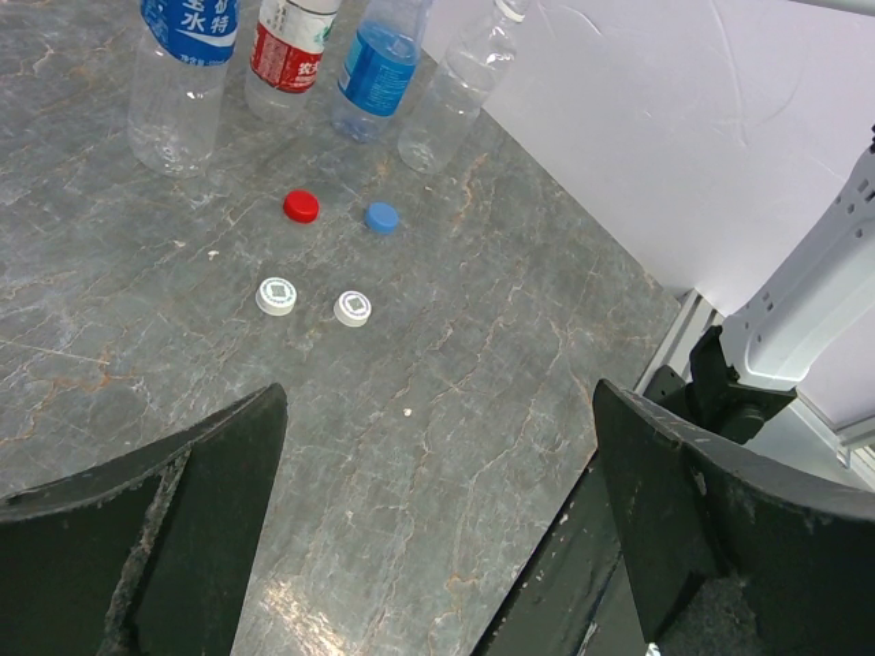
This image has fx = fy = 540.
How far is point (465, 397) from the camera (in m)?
0.48
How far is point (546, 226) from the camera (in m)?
0.69
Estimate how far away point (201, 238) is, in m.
0.43
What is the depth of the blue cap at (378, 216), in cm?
54.0
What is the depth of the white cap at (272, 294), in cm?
41.2
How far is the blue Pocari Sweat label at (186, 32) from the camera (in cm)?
35.1
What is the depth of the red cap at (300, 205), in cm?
48.0
